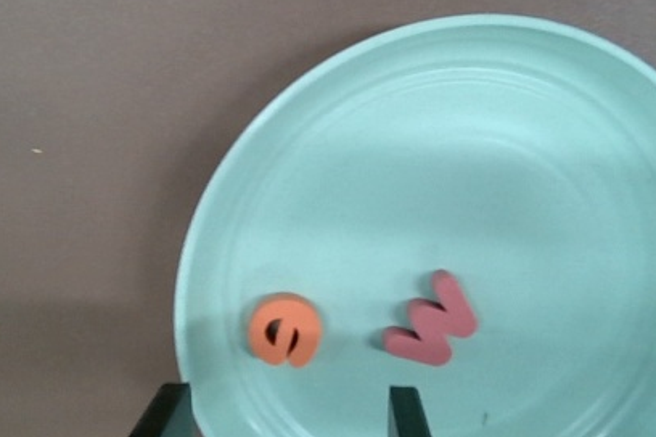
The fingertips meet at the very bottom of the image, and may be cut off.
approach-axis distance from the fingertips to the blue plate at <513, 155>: 0.07 meters
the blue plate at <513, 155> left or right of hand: Right
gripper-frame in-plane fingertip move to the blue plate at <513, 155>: Right by 0.08 meters, up by 0.07 meters
